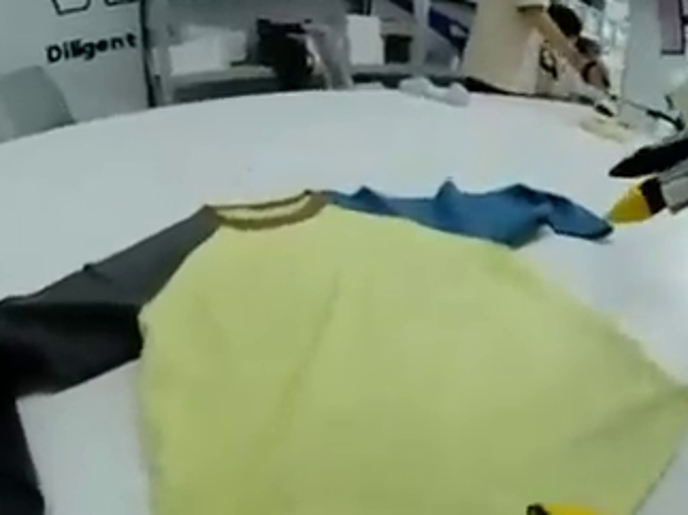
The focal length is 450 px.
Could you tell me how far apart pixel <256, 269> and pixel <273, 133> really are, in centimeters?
47.9 cm

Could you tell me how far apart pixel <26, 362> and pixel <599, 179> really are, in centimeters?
88.4 cm

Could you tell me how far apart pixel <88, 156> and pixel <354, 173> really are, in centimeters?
45.4 cm

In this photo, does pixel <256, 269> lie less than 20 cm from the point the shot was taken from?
no

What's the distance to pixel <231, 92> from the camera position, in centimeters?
236.8 cm

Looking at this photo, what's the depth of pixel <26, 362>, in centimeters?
23.4 cm

